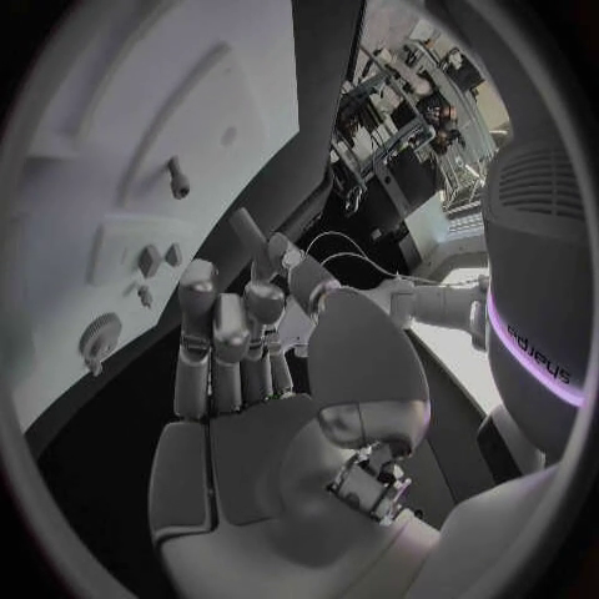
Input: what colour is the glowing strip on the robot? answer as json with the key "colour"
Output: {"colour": "purple"}
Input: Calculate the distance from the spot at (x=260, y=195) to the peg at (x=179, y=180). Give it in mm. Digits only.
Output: 209
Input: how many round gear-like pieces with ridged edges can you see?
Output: there's just one.
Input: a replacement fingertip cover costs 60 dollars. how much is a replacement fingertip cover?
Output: it costs 60 dollars.
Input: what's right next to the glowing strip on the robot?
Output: some dark lettering is right next to the strip.
